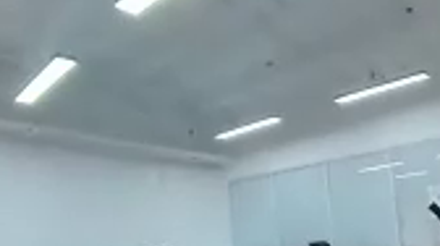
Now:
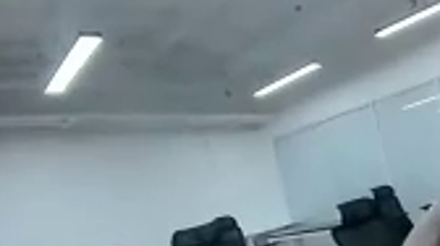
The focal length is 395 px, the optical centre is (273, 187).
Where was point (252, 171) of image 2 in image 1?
[204, 208]
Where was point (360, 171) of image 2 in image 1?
[305, 223]
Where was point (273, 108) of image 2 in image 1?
[233, 152]
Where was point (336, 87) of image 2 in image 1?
[295, 142]
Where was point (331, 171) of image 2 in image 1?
[278, 220]
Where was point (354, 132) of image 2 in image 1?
[305, 187]
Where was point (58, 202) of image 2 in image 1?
[8, 208]
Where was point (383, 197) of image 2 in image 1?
out of view
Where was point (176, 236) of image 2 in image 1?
out of view
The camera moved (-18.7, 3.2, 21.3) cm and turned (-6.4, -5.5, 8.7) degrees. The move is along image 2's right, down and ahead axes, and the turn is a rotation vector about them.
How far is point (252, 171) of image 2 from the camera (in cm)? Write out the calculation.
In image 1: (204, 208)
Lens distortion: small
With the camera's turn undone = (204, 208) rotated by (6.4, 5.5, -8.7) degrees = (243, 171)
Disparity in x = 243 - 252 = -9 px, too small to triangulate
Depth ≈ 636.5 cm
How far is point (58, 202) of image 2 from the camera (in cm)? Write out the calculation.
In image 1: (8, 208)
Lens distortion: too large to triangulate
Depth ≈ 451.6 cm
